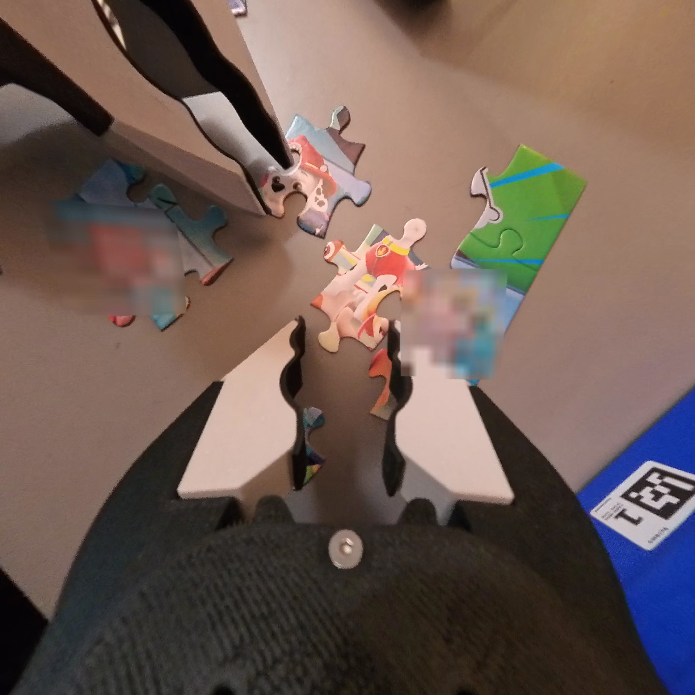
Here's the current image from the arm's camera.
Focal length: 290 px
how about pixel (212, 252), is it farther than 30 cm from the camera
no
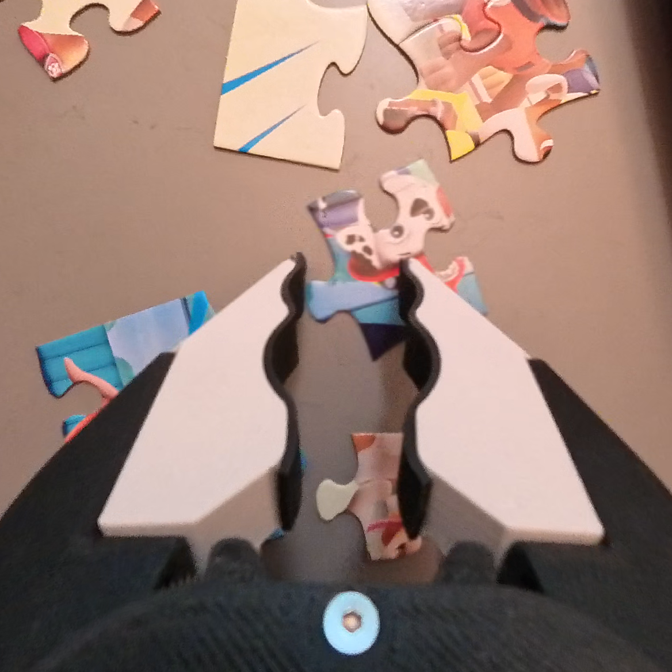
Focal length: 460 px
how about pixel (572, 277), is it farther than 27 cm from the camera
no
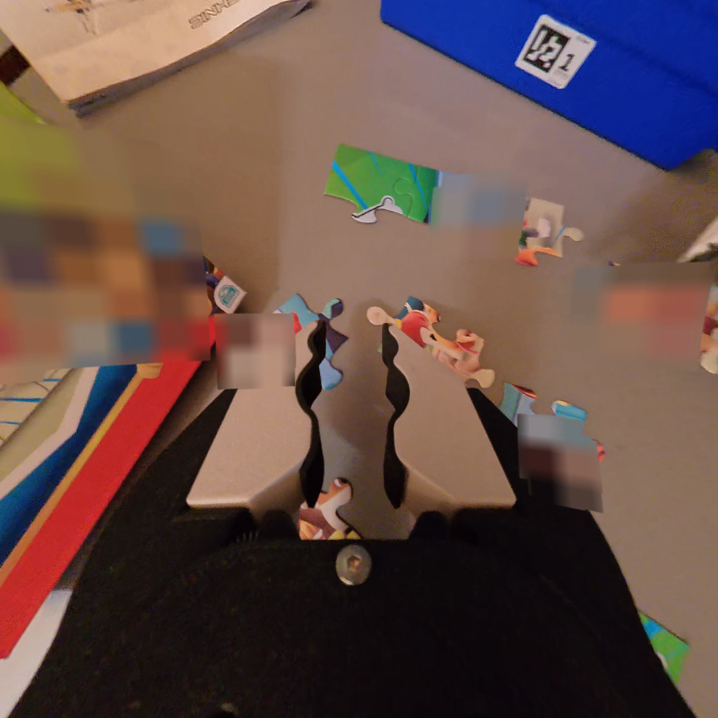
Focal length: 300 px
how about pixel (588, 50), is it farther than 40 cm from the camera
no
